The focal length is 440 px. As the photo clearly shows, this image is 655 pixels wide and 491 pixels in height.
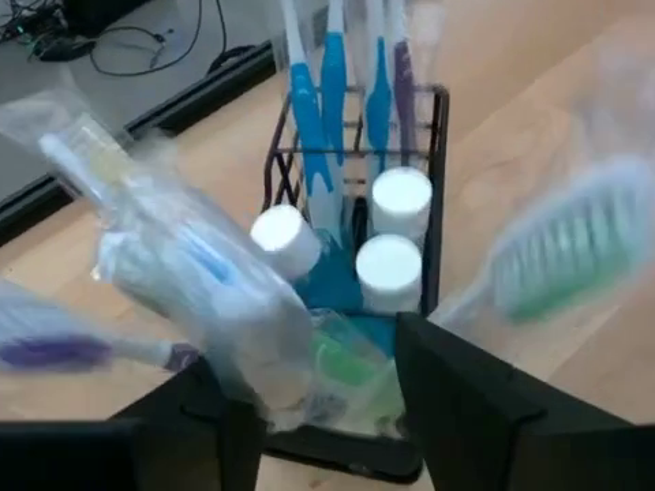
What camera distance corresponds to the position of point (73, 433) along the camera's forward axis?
1.31 inches

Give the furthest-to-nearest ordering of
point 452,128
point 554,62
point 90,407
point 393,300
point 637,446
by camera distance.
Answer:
1. point 554,62
2. point 452,128
3. point 90,407
4. point 393,300
5. point 637,446

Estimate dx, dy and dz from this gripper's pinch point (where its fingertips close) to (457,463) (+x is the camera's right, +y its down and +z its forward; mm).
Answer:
(21, 17, -33)

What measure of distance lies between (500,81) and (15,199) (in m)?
0.373

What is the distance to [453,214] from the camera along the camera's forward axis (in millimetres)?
287

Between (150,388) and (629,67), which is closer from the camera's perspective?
(150,388)

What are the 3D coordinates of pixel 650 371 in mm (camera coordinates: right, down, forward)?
(158, 62, 229)

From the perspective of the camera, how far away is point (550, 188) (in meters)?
0.291

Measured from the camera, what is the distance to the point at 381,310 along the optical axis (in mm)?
156

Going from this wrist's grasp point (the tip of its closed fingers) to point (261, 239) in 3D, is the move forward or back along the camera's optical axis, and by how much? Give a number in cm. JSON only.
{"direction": "forward", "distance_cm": 5.8}

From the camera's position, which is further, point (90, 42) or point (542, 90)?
point (90, 42)

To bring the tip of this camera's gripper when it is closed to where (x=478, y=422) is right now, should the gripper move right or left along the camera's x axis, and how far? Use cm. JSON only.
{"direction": "right", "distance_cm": 2.2}

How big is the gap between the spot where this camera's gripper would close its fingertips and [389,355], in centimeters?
3.6

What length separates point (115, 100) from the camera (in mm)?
1730

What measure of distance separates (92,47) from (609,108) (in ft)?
7.286

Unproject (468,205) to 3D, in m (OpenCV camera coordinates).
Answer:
(0.089, -0.026, 0.290)

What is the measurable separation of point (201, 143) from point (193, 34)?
1859 mm

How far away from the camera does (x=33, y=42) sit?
1995mm

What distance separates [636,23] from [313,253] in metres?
0.363

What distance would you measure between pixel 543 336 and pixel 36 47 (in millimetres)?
2484

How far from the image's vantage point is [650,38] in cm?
35.7

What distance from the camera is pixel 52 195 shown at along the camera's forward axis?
310 mm

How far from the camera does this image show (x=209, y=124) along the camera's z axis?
35.1 cm

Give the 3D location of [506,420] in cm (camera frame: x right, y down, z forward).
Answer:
(2.4, 2.4, 6.2)

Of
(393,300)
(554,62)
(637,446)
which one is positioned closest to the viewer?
(637,446)

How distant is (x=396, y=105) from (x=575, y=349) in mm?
158

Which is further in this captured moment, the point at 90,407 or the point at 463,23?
the point at 463,23
